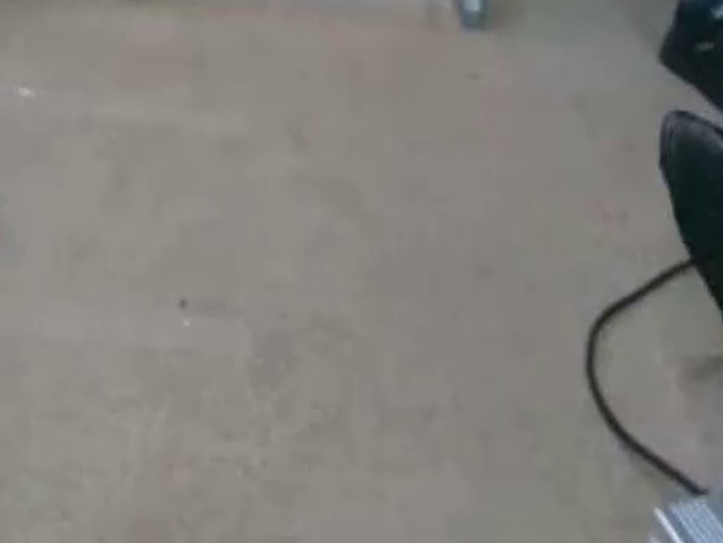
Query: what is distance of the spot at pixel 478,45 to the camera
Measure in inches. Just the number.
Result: 53.0
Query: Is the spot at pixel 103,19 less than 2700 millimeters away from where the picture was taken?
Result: yes
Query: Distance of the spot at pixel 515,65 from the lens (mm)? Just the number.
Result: 1298
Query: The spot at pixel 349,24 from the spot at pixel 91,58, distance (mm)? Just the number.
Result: 441
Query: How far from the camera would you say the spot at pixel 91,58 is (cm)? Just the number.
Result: 123.0
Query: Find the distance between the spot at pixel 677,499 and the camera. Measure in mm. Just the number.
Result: 691
